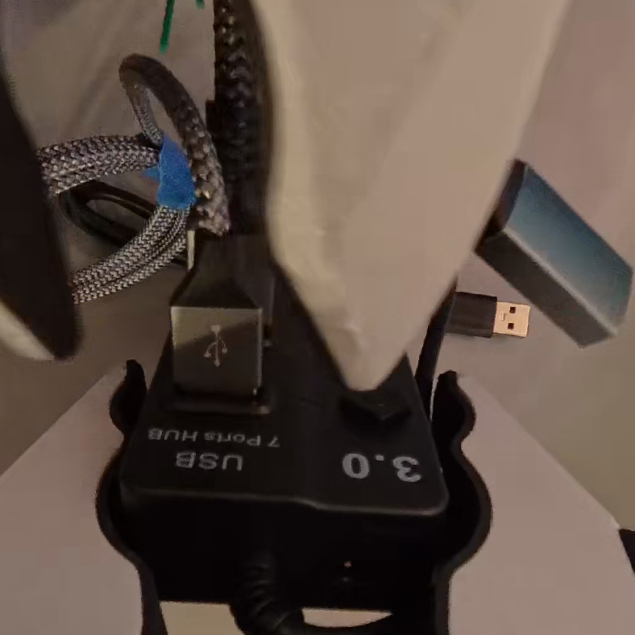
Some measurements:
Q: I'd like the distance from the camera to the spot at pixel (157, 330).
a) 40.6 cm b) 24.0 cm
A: b)
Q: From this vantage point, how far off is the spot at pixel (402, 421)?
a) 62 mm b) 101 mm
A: b)
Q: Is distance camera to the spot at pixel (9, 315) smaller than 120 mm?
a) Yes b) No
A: a)
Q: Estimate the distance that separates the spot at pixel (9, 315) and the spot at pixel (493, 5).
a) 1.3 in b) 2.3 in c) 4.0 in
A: b)
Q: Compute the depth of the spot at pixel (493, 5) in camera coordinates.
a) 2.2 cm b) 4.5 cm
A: b)
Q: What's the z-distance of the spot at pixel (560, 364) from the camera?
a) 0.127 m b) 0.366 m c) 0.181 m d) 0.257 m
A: d)
